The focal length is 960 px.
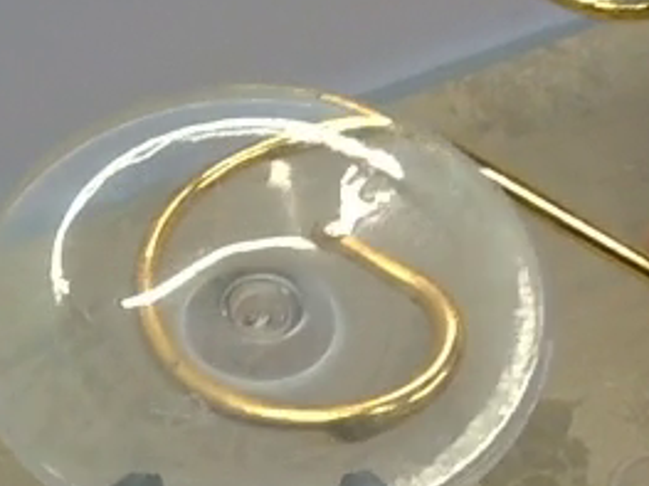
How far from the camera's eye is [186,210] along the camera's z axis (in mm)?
119

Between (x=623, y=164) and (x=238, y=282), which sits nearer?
(x=238, y=282)

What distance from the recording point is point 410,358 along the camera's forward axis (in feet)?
0.361

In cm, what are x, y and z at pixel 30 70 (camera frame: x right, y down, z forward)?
(-16.7, -9.7, 55.3)

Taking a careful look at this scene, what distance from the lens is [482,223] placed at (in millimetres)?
121

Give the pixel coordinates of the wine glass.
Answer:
(255, 314)

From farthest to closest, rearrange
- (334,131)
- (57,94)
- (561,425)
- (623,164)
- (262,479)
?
(623,164) → (57,94) → (561,425) → (334,131) → (262,479)

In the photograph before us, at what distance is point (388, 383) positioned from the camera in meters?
0.108

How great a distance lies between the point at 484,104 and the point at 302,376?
0.648 meters

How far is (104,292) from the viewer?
0.109 m

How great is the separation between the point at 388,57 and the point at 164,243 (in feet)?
2.121

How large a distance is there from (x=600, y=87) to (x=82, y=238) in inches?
27.84

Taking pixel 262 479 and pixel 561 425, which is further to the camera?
pixel 561 425

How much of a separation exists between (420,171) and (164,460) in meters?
0.052

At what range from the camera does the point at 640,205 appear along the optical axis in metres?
0.665

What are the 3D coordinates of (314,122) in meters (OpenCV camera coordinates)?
(-0.001, -0.016, 0.128)

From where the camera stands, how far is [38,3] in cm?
53.1

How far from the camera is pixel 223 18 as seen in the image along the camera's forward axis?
619 millimetres
